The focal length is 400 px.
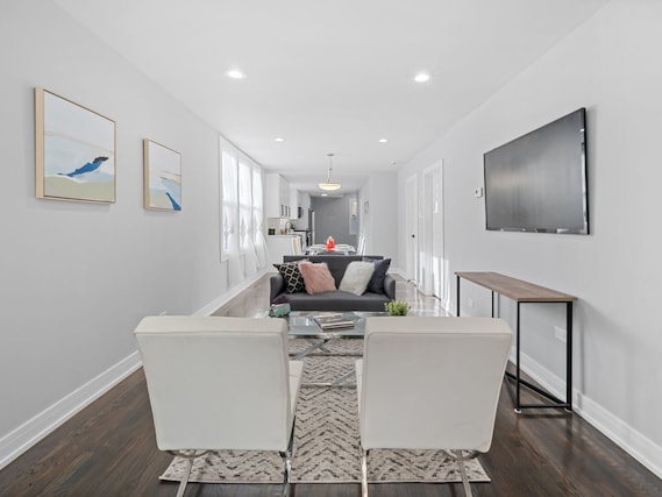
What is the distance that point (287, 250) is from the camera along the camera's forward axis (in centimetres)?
988

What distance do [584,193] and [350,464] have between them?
6.93ft

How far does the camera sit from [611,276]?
230 cm

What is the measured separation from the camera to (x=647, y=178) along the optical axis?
2037mm

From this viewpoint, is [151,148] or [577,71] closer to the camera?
[577,71]

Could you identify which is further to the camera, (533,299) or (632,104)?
(533,299)

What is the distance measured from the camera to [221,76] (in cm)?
359

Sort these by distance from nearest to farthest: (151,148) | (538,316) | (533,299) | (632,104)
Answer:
(632,104) < (533,299) < (538,316) < (151,148)

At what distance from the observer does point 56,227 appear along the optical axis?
252cm

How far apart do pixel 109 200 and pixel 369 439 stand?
252cm

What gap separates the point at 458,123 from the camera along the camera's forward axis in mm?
5104

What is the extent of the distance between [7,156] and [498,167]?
364 centimetres

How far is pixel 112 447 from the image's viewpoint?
2228 millimetres

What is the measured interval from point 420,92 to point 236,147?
12.6ft

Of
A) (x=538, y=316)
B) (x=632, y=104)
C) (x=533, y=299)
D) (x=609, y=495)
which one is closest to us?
(x=609, y=495)

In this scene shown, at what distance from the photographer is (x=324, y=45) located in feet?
9.70

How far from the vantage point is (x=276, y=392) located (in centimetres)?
162

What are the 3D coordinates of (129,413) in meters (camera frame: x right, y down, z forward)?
(-1.29, 1.06, 2.63)

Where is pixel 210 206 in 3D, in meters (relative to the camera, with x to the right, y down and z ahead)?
(-1.63, -0.57, 5.48)

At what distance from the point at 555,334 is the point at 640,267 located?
0.95m

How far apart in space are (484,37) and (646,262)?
181cm

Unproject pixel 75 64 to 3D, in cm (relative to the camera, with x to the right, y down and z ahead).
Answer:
(-168, -121, 269)
